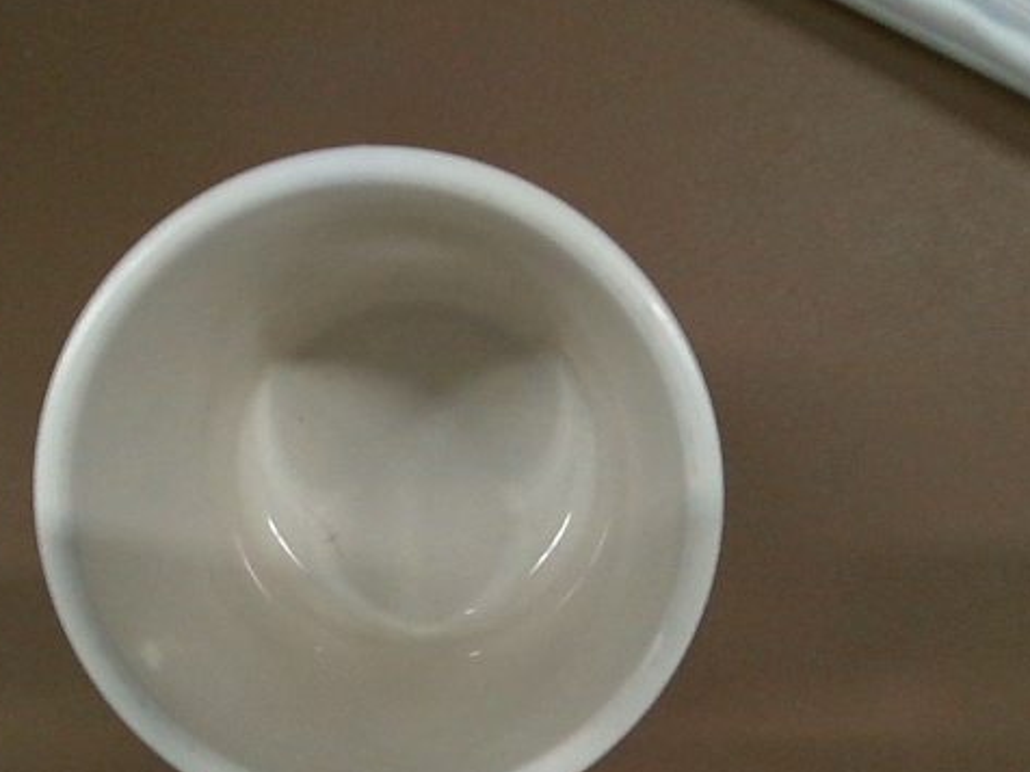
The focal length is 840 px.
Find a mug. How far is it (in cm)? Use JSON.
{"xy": [390, 498], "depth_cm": 18.2}
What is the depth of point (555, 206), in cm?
12.3
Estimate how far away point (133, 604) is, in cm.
13.1
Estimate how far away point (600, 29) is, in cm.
19.9
